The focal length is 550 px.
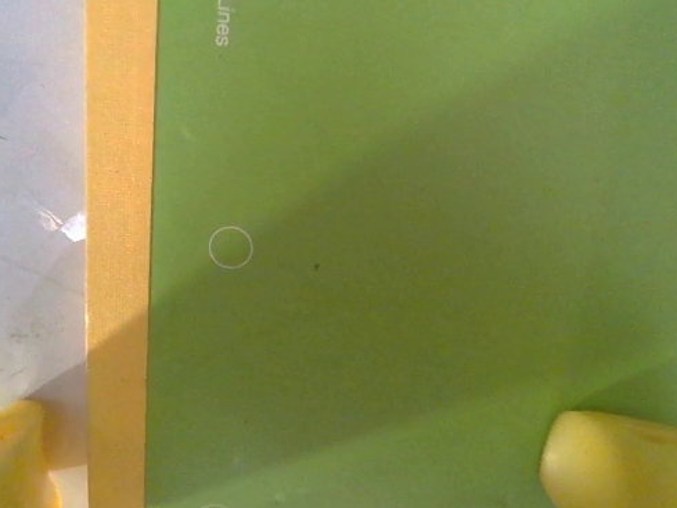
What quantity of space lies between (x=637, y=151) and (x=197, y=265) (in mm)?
68

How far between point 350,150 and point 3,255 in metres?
0.055

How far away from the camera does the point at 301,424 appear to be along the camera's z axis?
3.60 inches

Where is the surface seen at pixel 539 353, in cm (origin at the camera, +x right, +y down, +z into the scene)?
(3.3, 1.6, 9.1)

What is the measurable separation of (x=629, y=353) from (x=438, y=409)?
0.108ft

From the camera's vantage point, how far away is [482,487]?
98 millimetres

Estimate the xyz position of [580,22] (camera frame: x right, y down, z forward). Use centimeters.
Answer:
(3.4, -3.2, 7.6)

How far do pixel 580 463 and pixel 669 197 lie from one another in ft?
0.146

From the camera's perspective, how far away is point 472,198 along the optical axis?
0.270ft

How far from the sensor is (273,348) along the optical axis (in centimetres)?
8.7

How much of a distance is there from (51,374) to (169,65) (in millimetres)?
53

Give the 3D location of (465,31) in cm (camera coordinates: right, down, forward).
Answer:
(1.8, -3.1, 7.5)

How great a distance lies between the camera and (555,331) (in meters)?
0.090

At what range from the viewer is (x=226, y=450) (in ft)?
0.301

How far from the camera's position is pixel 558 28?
0.248ft

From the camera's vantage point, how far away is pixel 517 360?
91 mm

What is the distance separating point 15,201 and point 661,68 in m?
0.096

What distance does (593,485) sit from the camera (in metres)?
0.087
